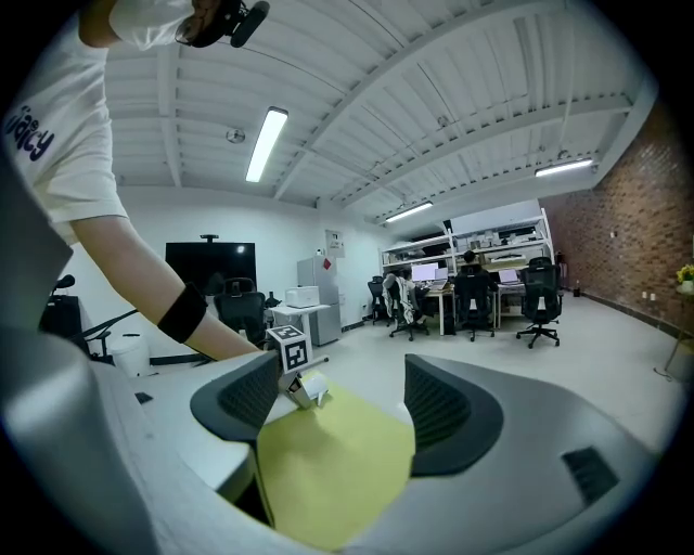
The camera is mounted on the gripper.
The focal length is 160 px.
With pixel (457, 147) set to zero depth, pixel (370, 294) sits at 231 centimetres.
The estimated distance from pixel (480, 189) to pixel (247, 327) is 443 centimetres.
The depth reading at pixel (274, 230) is 278 centimetres.
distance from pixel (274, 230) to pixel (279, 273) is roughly 79 centimetres
